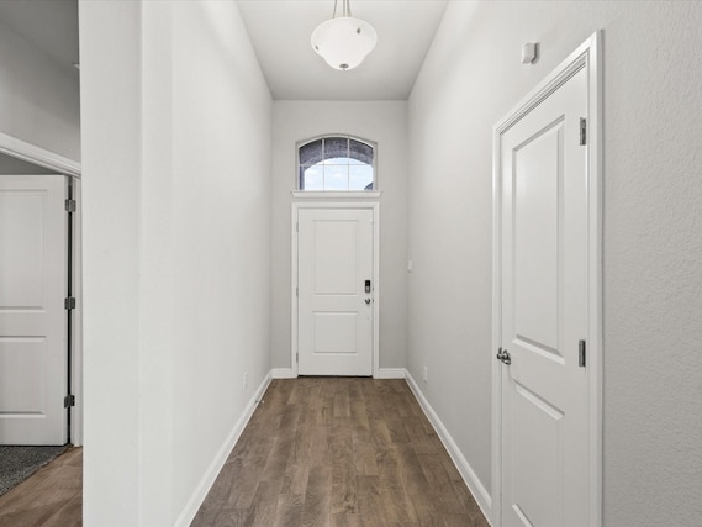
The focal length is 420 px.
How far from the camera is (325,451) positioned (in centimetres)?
284

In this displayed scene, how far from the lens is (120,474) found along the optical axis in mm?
1509

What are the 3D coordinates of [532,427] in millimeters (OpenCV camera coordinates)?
(733, 664, 1719)

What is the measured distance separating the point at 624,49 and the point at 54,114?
318 centimetres

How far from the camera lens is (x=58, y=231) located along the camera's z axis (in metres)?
2.88

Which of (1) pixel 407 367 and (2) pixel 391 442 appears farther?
(1) pixel 407 367

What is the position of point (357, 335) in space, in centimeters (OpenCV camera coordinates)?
(7, 81, 475)

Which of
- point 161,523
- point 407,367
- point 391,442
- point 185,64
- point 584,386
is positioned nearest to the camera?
point 584,386

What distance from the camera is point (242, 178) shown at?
3.23 metres

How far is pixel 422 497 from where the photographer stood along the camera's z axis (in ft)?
7.51

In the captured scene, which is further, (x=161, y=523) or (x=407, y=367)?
(x=407, y=367)

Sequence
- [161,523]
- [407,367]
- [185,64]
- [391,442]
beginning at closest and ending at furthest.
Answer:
[161,523], [185,64], [391,442], [407,367]

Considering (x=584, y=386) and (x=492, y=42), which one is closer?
(x=584, y=386)

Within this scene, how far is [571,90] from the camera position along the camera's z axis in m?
1.40

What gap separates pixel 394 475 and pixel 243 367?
1.42 metres

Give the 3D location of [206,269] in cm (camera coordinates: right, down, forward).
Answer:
(-81, 3, 230)

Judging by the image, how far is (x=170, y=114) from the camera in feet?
5.93

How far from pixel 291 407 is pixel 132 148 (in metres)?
2.81

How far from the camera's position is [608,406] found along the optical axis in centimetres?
122

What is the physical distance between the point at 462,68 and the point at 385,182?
210 cm

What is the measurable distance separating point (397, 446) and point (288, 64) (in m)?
3.37

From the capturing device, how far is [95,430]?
1510 millimetres

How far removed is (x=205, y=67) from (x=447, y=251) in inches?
76.5
